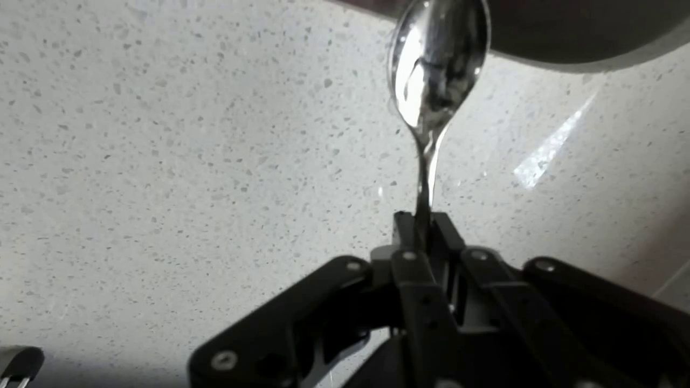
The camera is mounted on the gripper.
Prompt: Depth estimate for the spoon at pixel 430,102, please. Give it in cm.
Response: 14.3

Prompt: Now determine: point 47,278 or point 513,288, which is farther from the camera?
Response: point 47,278

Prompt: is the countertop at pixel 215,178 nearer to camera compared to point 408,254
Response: No

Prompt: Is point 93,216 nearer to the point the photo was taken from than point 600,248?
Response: Yes

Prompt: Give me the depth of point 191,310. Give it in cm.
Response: 28.8

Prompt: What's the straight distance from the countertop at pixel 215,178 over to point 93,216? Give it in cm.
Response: 7.7

